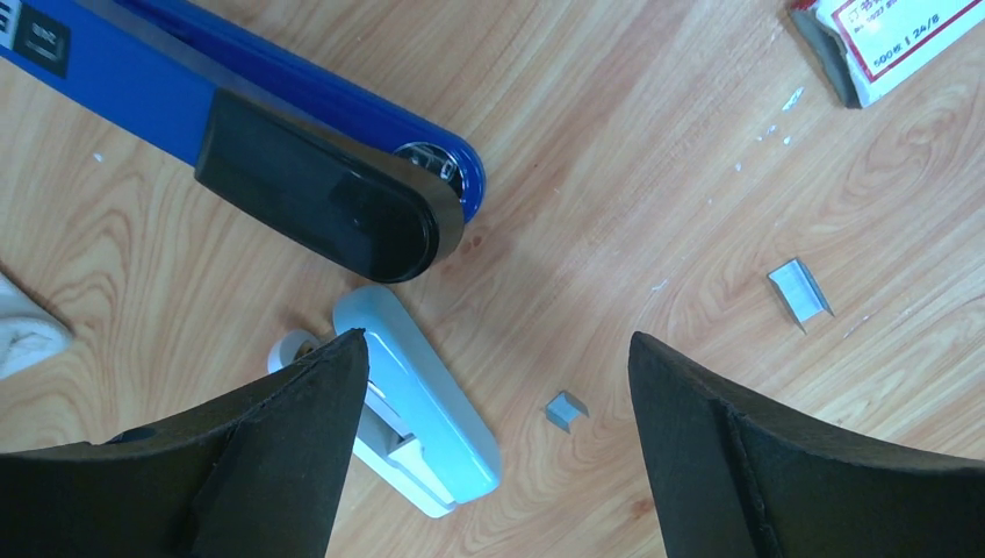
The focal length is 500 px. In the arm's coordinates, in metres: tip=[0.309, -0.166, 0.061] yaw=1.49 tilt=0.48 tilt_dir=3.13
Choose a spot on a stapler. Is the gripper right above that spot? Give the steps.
Stapler: pixel (360, 179)
Going straight down, the gripper lands at: (502, 273)
Offset right in the picture: about -0.031 m
Offset up in the picture: about 0.051 m
Picture right, in the arm's axes = (cos(yaw), sin(yaw)) = (cos(1.49), sin(1.49)) = (0.081, 0.997)
Picture up, in the arm's axes = (-sin(yaw), cos(yaw)) = (-0.997, 0.081)
Move = offset right * picture right + offset up * picture up = -0.031 * (0.081, 0.997) + 0.051 * (-0.997, 0.081) = (-0.053, -0.027) m
New position = tip + move = (0.309, -0.166) + (-0.053, -0.027) = (0.256, -0.193) m
Length of the move = sqrt((-0.053)^2 + (-0.027)^2) = 0.059 m
Lined up (within 0.02 m)? 0.059 >= 0.02, so no
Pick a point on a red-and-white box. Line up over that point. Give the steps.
Red-and-white box: pixel (874, 37)
Going straight down, the gripper lands at: (502, 273)
Offset right in the picture: about 0.112 m
Offset up in the picture: about 0.085 m
Picture right, in the arm's axes = (cos(yaw), sin(yaw)) = (cos(1.49), sin(1.49)) = (0.081, 0.997)
Picture up, in the arm's axes = (-sin(yaw), cos(yaw)) = (-0.997, 0.081)
Move = offset right * picture right + offset up * picture up = 0.112 * (0.081, 0.997) + 0.085 * (-0.997, 0.081) = (-0.076, 0.119) m
New position = tip + move = (0.309, -0.166) + (-0.076, 0.119) = (0.233, -0.047) m
Length of the move = sqrt((-0.076)^2 + 0.119^2) = 0.141 m
Lined up to begin with (within 0.02 m)? 0.141 >= 0.02, so no
